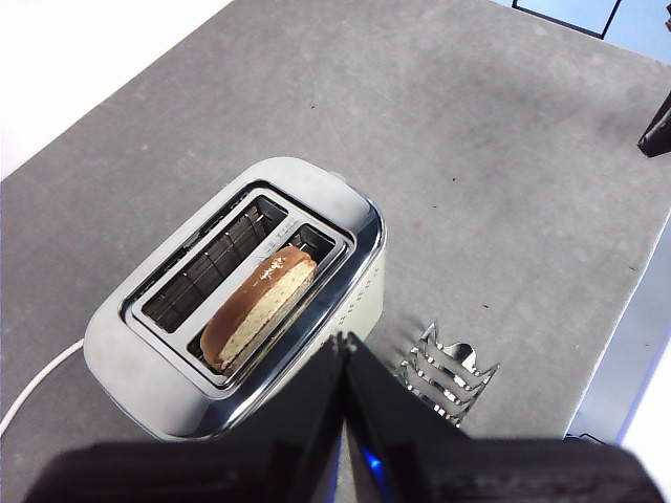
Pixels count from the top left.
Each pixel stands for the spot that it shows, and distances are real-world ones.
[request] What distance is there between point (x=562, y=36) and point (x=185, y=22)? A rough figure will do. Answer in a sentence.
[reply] In the real scene, point (x=562, y=36) and point (x=185, y=22) are separated by 63 cm, point to point.
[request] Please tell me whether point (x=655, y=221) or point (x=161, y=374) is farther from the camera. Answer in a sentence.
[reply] Between point (x=655, y=221) and point (x=161, y=374), the one lying at greater depth is point (x=655, y=221).
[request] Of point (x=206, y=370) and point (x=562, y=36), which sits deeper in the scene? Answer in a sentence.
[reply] When point (x=206, y=370) and point (x=562, y=36) are compared by camera distance, the farther is point (x=562, y=36).
